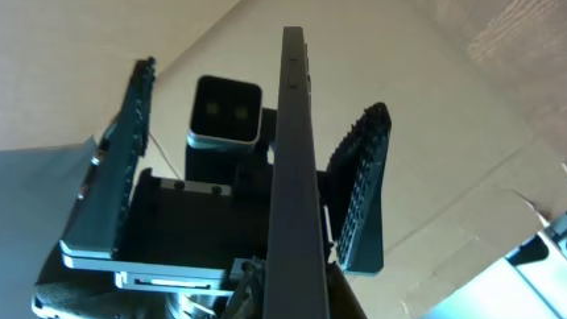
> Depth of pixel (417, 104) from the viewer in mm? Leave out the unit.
880
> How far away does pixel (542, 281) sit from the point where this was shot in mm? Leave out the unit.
3275
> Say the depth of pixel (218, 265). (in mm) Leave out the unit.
196
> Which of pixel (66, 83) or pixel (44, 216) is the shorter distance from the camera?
pixel (66, 83)
